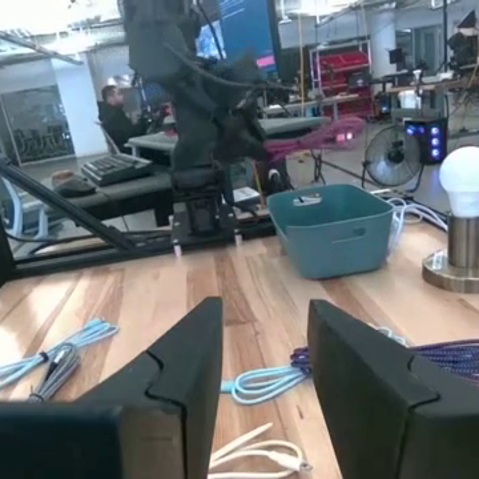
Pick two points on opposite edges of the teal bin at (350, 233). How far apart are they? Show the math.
Physical span ~ 13.7 cm
Opposite edges: (281, 238), (390, 222)
Apparent span = sqrt((390 - 281)**2 + (238 - 222)**2) = 110 px
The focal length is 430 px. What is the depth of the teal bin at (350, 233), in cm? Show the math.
Depth = focal length * physical span / apparent span = 430 * 13.7 / 110 = 53.6 cm
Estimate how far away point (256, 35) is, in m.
1.015
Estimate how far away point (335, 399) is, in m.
0.086
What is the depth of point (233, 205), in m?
0.820
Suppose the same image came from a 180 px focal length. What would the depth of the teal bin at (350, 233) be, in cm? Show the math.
Depth = focal length * physical span / apparent span = 180 * 13.7 / 110 = 22.4 cm
